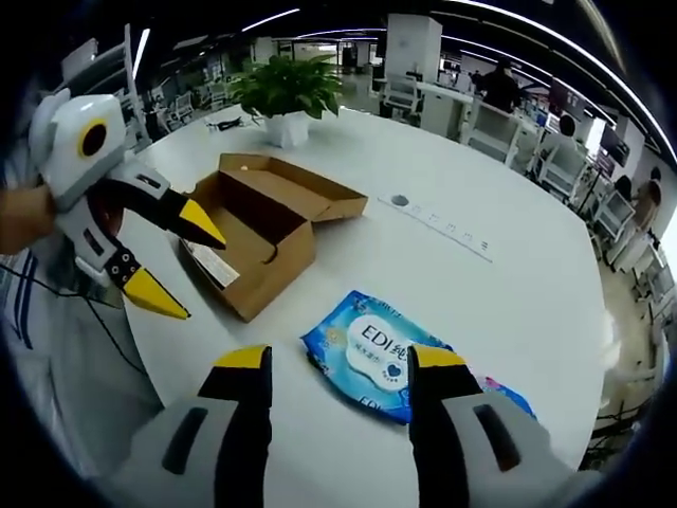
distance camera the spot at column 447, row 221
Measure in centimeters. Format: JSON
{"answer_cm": 44.2}
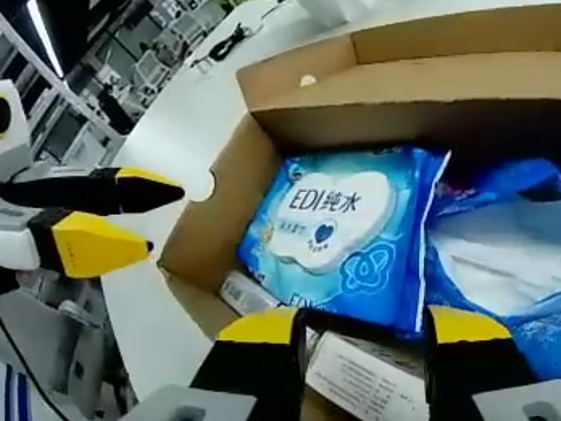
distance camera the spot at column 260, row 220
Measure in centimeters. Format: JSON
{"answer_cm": 29.7}
